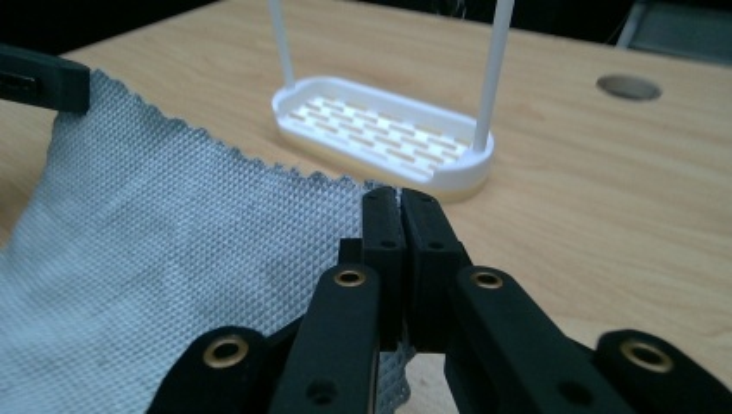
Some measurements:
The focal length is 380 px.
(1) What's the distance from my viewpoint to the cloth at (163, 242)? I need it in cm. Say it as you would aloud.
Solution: Eighteen centimetres
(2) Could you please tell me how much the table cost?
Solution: Sorry, the photo can't show that.
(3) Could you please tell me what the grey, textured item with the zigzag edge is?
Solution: It is a piece of cloth.
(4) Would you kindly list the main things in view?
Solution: Black gripper, grey cloth, white slotted rack, wooden table, and another black gripper tip at the left.
